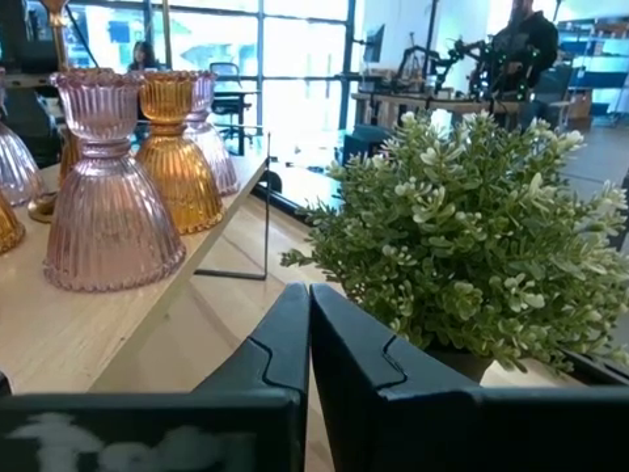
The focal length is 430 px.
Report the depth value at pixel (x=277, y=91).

Maybe 434.2 centimeters.

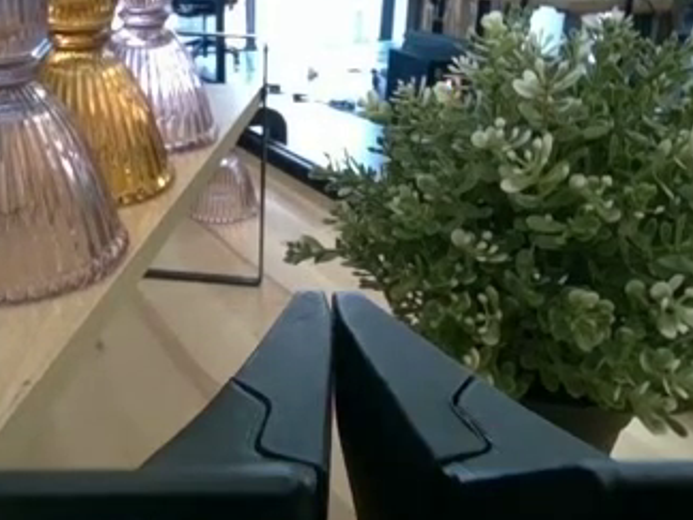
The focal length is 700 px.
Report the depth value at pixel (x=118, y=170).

Maybe 25.2 centimeters.

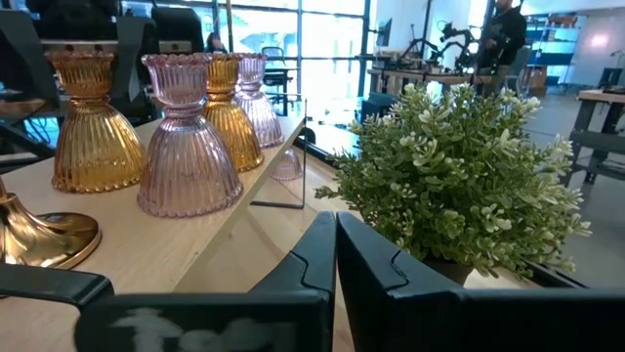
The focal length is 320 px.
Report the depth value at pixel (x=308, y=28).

Maybe 418.0 centimeters.

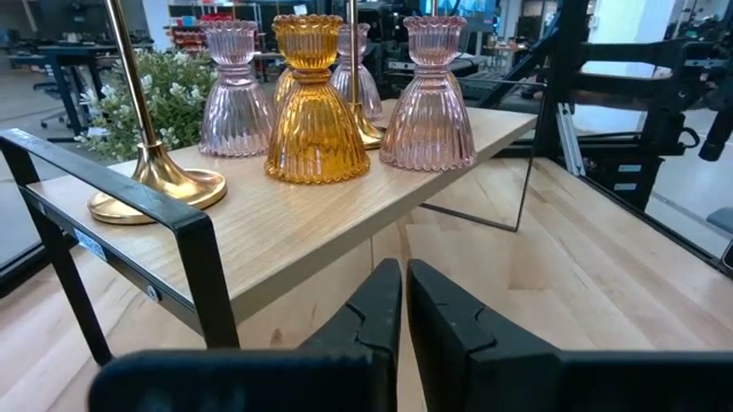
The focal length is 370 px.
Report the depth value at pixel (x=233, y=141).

Maybe 34.6 centimeters.

